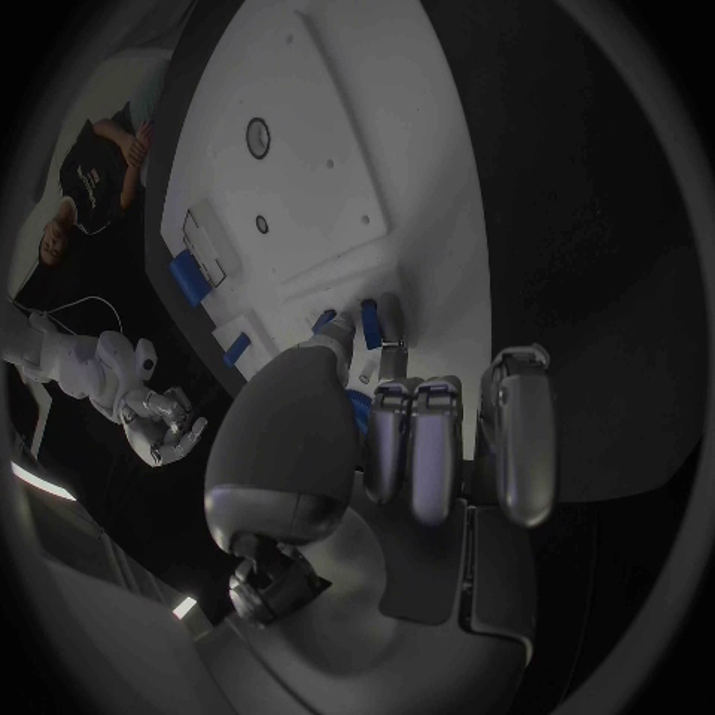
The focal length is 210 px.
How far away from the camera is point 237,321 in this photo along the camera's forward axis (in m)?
0.222

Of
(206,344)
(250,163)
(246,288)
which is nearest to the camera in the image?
(250,163)

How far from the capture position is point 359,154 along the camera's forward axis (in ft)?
0.258

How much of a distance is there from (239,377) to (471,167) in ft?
1.667

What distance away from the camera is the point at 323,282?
0.148 metres

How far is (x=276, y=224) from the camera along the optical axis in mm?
122

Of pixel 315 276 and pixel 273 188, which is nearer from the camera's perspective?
pixel 273 188

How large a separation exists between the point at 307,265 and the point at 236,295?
5.49 inches

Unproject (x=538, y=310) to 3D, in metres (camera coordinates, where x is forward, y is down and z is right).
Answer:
(0.093, -0.024, 0.110)

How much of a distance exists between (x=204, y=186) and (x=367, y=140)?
0.544ft

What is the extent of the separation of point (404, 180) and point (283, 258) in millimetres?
97

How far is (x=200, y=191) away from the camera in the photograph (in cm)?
13.5

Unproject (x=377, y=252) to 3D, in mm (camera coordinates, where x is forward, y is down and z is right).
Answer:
(117, -53, 11)

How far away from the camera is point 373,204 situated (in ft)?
0.304

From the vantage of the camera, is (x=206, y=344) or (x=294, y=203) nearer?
(x=294, y=203)

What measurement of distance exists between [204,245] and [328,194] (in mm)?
150

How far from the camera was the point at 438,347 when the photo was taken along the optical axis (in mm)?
141

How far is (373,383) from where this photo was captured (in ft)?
0.660

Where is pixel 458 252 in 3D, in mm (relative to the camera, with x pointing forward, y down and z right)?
(96, -47, 54)

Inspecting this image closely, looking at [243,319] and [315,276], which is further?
[243,319]

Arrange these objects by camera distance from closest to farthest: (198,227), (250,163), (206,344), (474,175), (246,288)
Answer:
1. (474,175)
2. (250,163)
3. (198,227)
4. (246,288)
5. (206,344)

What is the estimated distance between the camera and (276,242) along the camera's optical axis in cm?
13.2
